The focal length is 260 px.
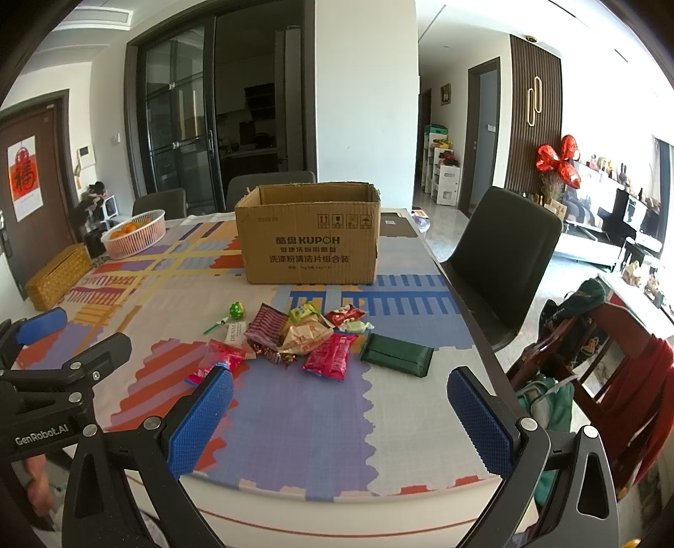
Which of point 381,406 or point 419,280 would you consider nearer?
point 381,406

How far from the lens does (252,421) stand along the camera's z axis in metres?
0.245

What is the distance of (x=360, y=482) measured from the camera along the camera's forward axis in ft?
0.628

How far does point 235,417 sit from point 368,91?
1604 mm

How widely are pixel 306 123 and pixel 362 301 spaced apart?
1.355 m

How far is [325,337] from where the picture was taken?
0.303 m

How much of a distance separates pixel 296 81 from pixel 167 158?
1.155m

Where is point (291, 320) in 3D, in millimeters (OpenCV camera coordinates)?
(-75, 46, 385)

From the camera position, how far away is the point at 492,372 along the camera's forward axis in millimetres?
289

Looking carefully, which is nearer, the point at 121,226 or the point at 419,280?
the point at 419,280

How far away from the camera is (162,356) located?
1.021ft

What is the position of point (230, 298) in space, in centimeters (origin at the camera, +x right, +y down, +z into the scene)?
(-19.5, 1.5, 42.8)

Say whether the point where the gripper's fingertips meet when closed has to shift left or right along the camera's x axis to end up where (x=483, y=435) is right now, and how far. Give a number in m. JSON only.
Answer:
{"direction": "right", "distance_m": 0.048}

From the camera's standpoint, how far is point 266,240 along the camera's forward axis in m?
0.406

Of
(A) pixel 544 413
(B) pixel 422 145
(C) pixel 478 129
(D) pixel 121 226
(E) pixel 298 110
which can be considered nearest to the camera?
(A) pixel 544 413

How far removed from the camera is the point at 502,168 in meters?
2.022

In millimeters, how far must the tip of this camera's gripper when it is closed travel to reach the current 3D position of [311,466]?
156

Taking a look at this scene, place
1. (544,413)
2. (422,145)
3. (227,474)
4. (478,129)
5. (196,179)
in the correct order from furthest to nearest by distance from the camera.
(422,145), (478,129), (196,179), (544,413), (227,474)

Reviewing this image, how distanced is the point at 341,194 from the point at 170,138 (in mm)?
1863

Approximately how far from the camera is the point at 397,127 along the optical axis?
4.221ft

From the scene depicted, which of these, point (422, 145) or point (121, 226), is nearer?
point (121, 226)

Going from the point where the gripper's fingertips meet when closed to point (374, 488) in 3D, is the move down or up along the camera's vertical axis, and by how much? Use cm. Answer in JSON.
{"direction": "down", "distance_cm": 14.4}

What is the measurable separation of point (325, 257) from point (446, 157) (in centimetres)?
372.0

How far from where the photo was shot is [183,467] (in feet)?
0.181

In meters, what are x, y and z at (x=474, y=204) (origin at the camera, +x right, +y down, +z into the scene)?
(1.911, -1.227, 3.236)

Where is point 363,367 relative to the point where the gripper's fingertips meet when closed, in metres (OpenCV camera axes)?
(0.027, 0.059, 0.183)

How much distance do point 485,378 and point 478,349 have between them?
0.053m
